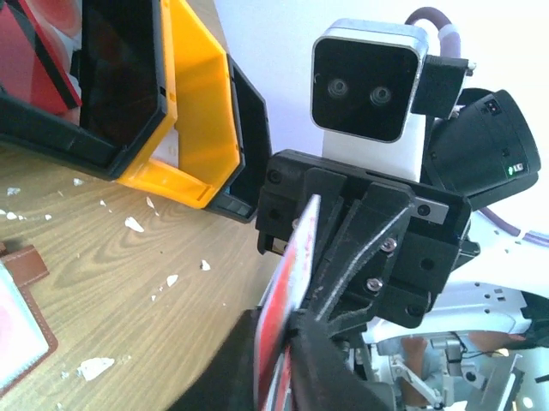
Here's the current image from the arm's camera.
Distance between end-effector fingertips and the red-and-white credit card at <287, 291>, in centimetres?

I estimate 2.1 centimetres.

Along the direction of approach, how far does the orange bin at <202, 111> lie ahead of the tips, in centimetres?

Approx. 31.3 centimetres.

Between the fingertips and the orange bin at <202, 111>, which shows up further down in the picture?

In the picture, the fingertips appear further down.

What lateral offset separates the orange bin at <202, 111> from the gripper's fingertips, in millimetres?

Just about 80 millimetres left.

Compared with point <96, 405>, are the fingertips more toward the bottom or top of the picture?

The fingertips are closer to the top edge than point <96, 405>.

